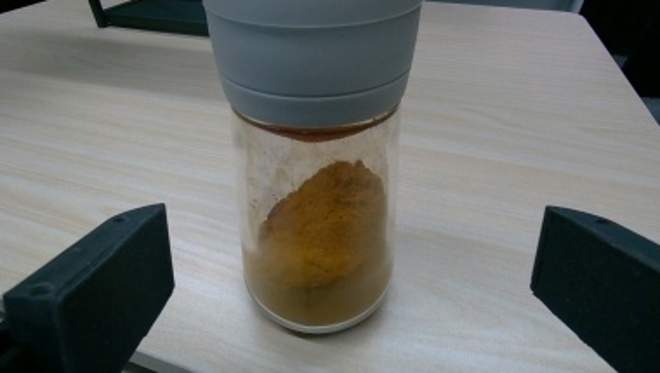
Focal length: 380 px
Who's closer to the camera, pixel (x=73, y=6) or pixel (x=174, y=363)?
Pixel (x=174, y=363)
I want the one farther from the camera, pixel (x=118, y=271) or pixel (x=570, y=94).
Pixel (x=570, y=94)
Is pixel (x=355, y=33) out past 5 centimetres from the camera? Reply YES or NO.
YES
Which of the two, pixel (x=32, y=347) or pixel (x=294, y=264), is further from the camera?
Pixel (x=294, y=264)
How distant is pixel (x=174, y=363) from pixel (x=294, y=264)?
Approx. 6.5 centimetres
